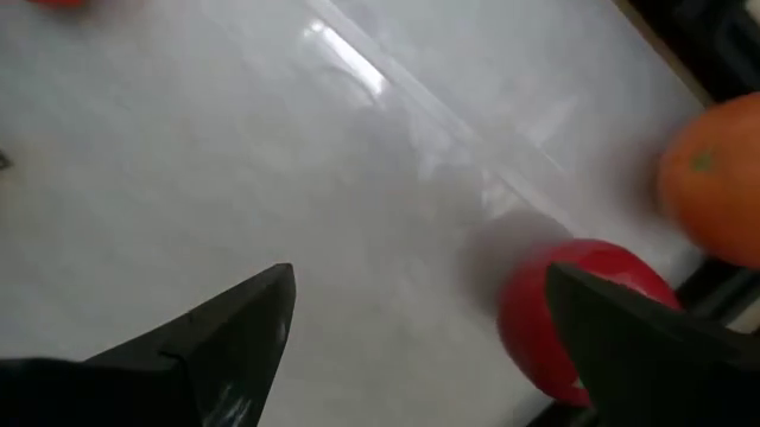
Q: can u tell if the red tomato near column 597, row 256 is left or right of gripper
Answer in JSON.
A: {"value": "right"}
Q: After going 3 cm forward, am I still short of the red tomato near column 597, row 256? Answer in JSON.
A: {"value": true}
